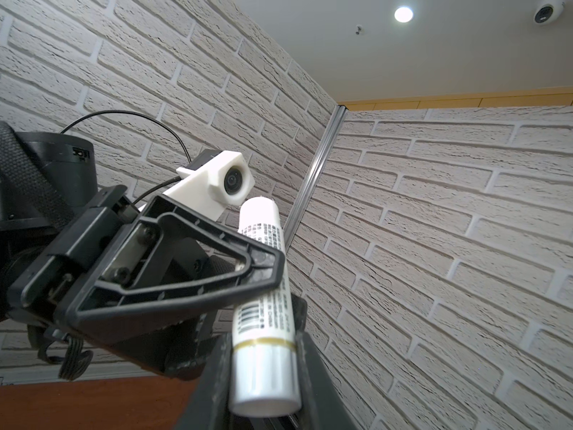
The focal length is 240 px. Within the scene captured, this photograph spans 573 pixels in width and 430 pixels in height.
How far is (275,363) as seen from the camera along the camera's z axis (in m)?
0.079

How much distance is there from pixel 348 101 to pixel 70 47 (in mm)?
804

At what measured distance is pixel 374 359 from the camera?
24.52 inches

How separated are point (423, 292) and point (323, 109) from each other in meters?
0.623

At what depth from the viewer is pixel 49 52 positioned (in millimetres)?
435

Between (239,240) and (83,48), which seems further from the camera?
(83,48)

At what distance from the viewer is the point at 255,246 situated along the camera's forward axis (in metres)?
0.110

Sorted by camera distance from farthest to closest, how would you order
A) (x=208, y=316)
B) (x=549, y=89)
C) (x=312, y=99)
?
1. (x=312, y=99)
2. (x=549, y=89)
3. (x=208, y=316)

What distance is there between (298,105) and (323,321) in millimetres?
653

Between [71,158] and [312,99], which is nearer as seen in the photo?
[71,158]

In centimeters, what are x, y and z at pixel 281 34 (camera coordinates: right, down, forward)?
(-1.7, -49.4, 70.1)

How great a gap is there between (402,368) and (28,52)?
0.989 metres

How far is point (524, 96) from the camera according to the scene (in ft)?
1.997

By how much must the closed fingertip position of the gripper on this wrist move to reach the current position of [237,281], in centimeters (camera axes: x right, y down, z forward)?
(-1.4, -2.3, 0.5)

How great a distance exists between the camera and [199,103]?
0.624 m

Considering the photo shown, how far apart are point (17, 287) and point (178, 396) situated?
28.75 inches

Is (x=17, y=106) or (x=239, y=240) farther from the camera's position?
(x=17, y=106)

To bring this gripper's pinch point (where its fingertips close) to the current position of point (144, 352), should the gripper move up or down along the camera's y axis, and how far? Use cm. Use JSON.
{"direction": "down", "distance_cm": 2.0}

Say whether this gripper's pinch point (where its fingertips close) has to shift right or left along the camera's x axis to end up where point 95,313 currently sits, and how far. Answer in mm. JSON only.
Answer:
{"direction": "left", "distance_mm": 75}

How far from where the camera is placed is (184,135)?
624mm

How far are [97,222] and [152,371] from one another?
0.270 ft

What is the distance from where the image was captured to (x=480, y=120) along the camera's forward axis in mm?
588

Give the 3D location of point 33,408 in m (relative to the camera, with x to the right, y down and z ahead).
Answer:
(-0.533, 0.380, 0.470)

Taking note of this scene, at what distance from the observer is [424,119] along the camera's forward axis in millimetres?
687

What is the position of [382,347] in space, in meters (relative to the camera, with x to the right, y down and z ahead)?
(0.231, 0.301, 0.616)

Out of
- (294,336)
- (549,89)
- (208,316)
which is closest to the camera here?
(294,336)

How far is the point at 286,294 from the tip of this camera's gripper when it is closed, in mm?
20
